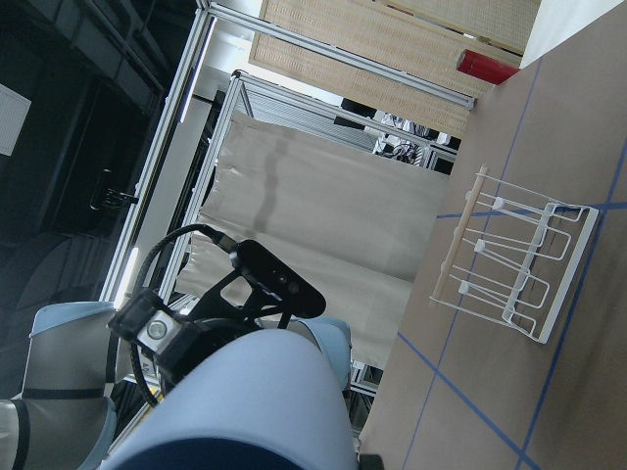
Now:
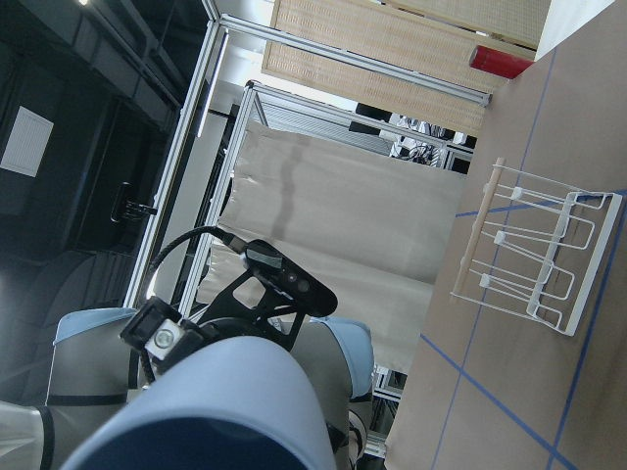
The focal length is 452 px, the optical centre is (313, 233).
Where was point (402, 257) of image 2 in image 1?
[382, 254]
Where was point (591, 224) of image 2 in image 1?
[567, 236]
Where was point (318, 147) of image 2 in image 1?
[304, 141]
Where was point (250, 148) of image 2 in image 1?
[234, 139]
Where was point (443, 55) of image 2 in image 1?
[431, 55]
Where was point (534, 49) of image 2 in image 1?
[520, 54]
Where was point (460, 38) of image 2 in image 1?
[449, 40]
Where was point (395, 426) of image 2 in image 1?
[369, 421]
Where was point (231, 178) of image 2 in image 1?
[214, 168]
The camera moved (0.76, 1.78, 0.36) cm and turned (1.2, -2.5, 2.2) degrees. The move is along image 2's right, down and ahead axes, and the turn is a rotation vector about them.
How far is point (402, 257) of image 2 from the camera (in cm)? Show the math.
In image 1: (382, 254)
Lens distortion: small
Without the rotation = (382, 254) rotated by (-1.2, 2.5, -2.2) degrees = (403, 261)
Shift in y = 261 − 257 = 4 px, too small to triangulate
Depth by eye ≈ 203.7 cm
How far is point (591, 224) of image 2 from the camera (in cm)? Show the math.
In image 1: (567, 236)
Lens distortion: small
Without the rotation = (567, 236) rotated by (-1.2, 2.5, -2.2) degrees = (594, 235)
Shift in y = 235 − 224 = 11 px
Pixels from centre = 235 − 233 = 2 px
Depth = (focal length × move down − pixels from centre × move ahead) / shift = (452 × 1.78 − 2 × 0.36) / 11 = (804.56 − 0.72) / 11 = 803.84 / 11 = 73.1 cm
